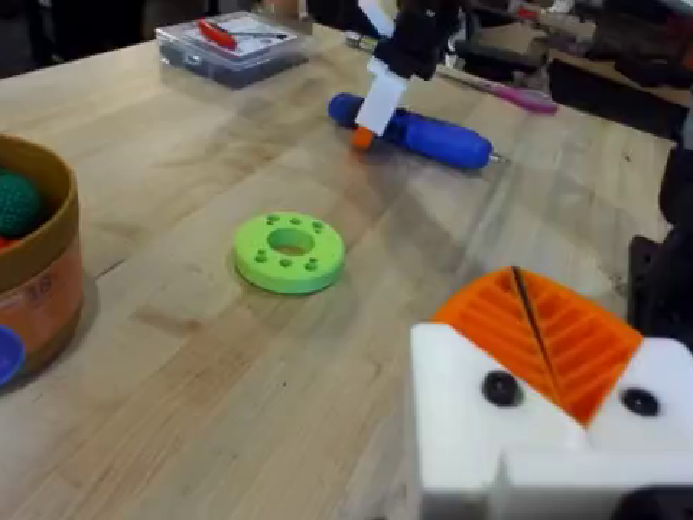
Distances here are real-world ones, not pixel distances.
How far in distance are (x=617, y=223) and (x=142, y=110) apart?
55.9cm

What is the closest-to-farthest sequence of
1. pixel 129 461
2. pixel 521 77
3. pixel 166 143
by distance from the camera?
pixel 129 461 → pixel 166 143 → pixel 521 77

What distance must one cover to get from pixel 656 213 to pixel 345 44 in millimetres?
596

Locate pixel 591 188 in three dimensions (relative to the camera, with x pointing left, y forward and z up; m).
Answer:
(-0.313, 0.651, 0.091)

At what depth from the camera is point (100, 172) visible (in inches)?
19.79

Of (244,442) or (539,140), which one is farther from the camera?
(539,140)

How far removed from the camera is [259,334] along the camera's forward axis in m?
0.37

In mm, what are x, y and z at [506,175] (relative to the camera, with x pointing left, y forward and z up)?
(-198, 637, 104)

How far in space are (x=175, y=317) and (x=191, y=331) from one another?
0.02 meters

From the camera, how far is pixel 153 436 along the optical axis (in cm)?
30.3

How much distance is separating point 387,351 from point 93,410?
188 mm

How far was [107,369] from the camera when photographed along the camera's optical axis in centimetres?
33.4

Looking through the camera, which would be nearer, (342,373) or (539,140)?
(342,373)

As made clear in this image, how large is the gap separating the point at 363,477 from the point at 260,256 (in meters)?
0.19

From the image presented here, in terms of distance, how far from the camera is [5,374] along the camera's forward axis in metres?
0.30

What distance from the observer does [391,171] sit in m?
0.60

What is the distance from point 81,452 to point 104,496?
0.098ft

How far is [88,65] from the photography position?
690 mm

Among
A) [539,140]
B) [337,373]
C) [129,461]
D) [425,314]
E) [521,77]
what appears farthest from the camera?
[521,77]

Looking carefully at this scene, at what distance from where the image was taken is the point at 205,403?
1.063 ft

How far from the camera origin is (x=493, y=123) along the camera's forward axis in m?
0.77

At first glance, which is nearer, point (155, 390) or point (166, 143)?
point (155, 390)

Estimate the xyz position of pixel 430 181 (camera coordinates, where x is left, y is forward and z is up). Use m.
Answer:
(-0.097, 0.595, 0.090)
